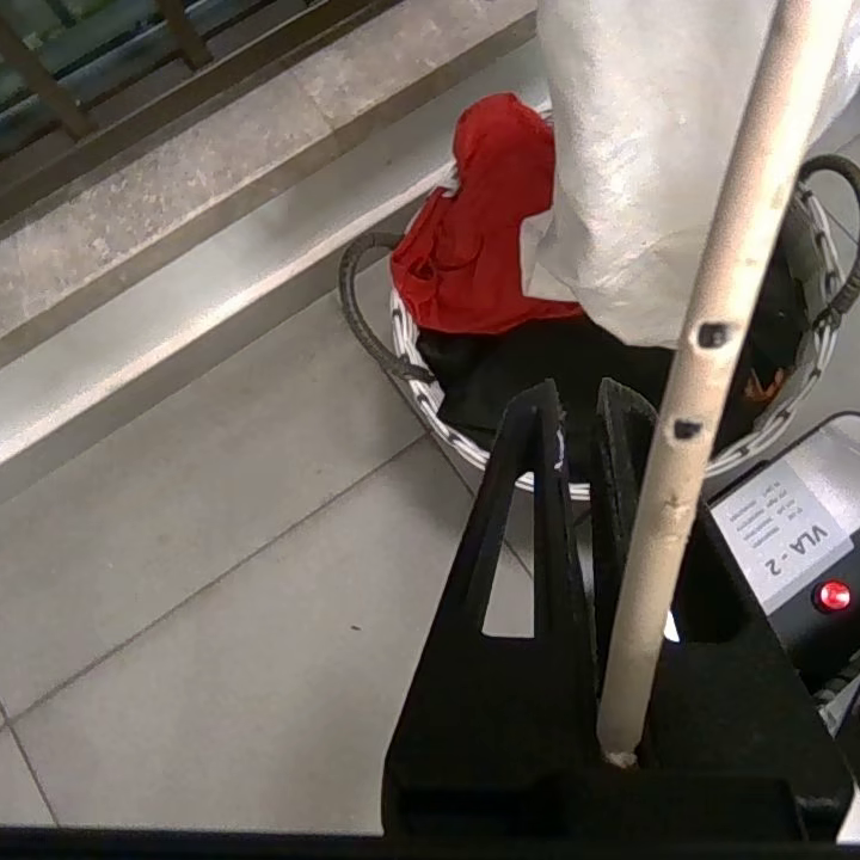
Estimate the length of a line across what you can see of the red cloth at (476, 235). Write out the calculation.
True size ≈ 18.1 cm
Edges: (458, 122), (493, 332)
Size in the image = √((493 - 458)² + (332 - 122)²) = 213 px
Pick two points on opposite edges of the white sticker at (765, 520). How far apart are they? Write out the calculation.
True size ≈ 9.8 cm
Edges: (739, 487), (811, 578)
Size in the image = √((811 - 739)² + (578 - 487)²) = 116 px
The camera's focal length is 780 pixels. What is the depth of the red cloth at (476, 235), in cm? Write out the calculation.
Distance = focal length · true size / size in the image = 780 · 18.1 / 213 = 66.3 cm
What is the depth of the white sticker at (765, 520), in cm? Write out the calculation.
Distance = focal length · true size / size in the image = 780 · 9.8 / 116 = 65.9 cm
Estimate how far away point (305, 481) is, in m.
0.966
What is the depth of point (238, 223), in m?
0.817
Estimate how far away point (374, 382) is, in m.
0.995
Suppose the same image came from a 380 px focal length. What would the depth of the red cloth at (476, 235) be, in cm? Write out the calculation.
Distance = focal length · true size / size in the image = 380 · 18.1 / 213 = 32.3 cm
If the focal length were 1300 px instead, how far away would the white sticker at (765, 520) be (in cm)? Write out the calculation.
Distance = focal length · true size / size in the image = 1300 · 9.8 / 116 = 109.8 cm
